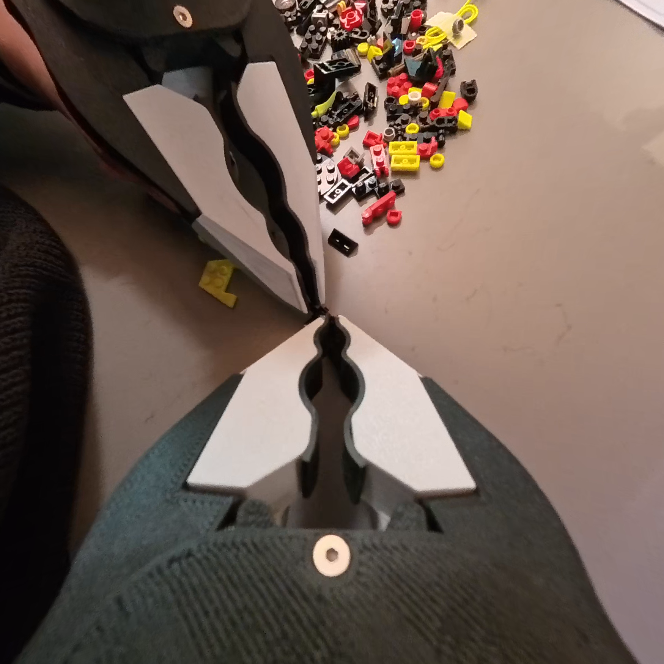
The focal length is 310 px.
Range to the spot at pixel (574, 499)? The distance from the camera to the spot at pixel (574, 499) is 5.0 inches.
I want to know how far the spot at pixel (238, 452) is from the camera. The distance from the camera to the spot at pixel (238, 452) is 2.8 inches.
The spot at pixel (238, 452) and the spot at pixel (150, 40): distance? The straight-line distance between the spot at pixel (238, 452) and the spot at pixel (150, 40) is 5.3 inches.
